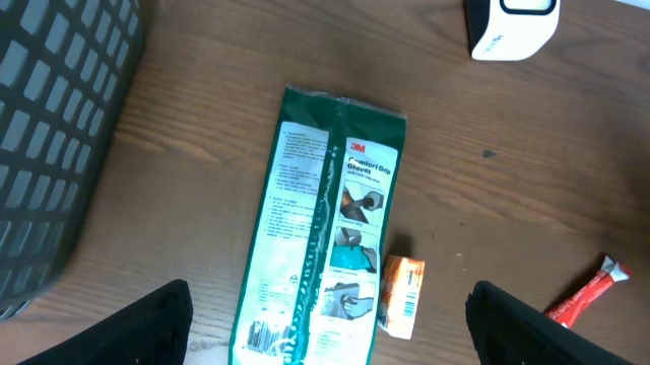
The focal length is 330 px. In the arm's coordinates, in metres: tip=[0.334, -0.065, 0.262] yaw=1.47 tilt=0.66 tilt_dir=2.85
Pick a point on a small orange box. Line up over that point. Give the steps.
Small orange box: at (402, 269)
Spot straight below the gripper: (289, 261)
Offset right in the picture ~ 0.109 m
Offset up in the picture ~ -0.007 m
Picture right, in the arm's axes = (cos(yaw), sin(yaw)) = (cos(1.47), sin(1.47)) = (0.101, 0.995)
Picture up, in the arm's axes = (-sin(yaw), cos(yaw)) = (-0.995, 0.101)
Move = offset right * picture right + offset up * picture up = 0.109 * (0.101, 0.995) + (-0.007) * (-0.995, 0.101) = (0.018, 0.108) m
Goal = tip + move = (0.334, -0.065) + (0.018, 0.108) = (0.352, 0.043) m
Distance to move = sqrt(0.018**2 + 0.108**2) = 0.109 m
Already lined up (within 0.02 m)? 0.109 >= 0.02, so no
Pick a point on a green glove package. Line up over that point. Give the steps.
Green glove package: at (310, 285)
Spot straight below the gripper: (289, 261)
Offset right in the picture ~ 0.019 m
Offset up in the picture ~ -0.022 m
Picture right, in the arm's axes = (cos(yaw), sin(yaw)) = (cos(1.47), sin(1.47)) = (0.101, 0.995)
Picture up, in the arm's axes = (-sin(yaw), cos(yaw)) = (-0.995, 0.101)
Move = offset right * picture right + offset up * picture up = 0.019 * (0.101, 0.995) + (-0.022) * (-0.995, 0.101) = (0.024, 0.017) m
Goal = tip + move = (0.334, -0.065) + (0.024, 0.017) = (0.358, -0.048) m
Distance to move = sqrt(0.024**2 + 0.017**2) = 0.029 m
Already lined up (within 0.02 m)? 0.029 >= 0.02, so no
